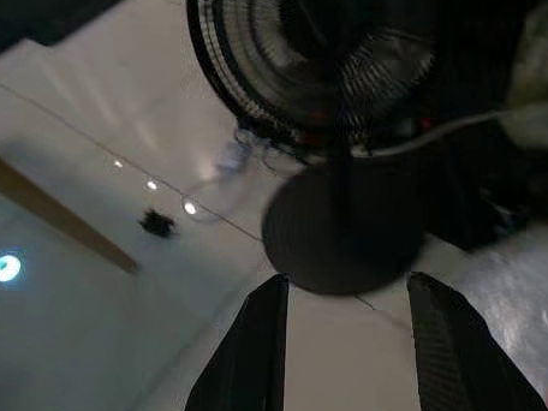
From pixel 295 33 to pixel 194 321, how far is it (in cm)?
53.7

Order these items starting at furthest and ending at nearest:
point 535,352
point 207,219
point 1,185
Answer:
point 207,219, point 1,185, point 535,352

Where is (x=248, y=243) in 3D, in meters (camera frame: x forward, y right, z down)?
(0.974, -0.050, 0.075)

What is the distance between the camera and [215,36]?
2.093ft

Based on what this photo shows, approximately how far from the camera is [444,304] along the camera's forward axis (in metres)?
0.090

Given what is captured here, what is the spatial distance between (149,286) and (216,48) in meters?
0.504

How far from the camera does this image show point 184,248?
996mm

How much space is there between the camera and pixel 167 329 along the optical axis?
0.895m

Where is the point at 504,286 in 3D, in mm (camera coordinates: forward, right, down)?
(583, 282, 99)

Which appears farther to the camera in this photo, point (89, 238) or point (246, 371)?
point (89, 238)

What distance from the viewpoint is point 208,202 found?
105.9 centimetres

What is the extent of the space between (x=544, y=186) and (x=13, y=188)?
85.7cm

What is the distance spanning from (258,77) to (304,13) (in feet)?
0.332

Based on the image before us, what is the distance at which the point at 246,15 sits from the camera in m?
0.628

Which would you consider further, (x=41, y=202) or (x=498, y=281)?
(x=41, y=202)

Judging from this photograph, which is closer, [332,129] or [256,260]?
[332,129]

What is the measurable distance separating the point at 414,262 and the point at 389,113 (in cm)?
37.0

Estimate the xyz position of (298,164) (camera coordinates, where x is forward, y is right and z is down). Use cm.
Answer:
(107.1, 5.5, -9.0)

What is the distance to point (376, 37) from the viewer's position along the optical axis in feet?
1.910

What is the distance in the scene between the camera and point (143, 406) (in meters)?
0.829

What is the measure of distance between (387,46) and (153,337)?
63.7cm

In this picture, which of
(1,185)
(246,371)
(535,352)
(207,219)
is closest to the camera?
(246,371)

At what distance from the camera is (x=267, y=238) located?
3.151 feet
